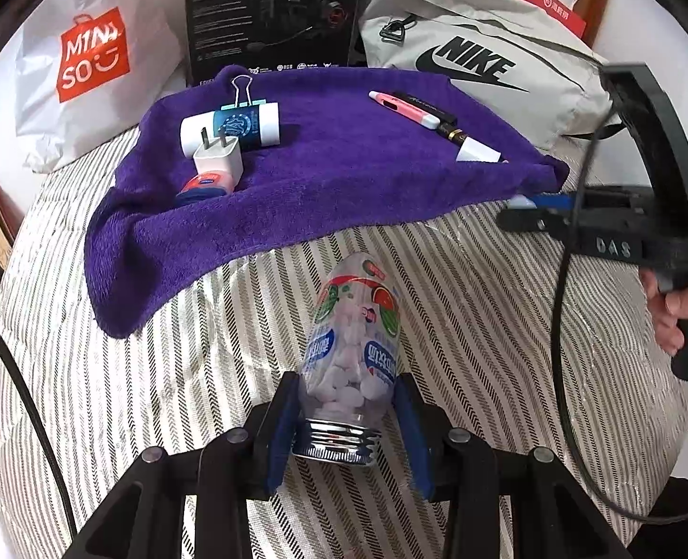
distance the surface at (x=404, y=264) and the surface at (x=397, y=515)
[cm] Leave out the unit.
Answer: 13.1
Where in the image can you see the striped bedspread?
Answer: (x=470, y=319)
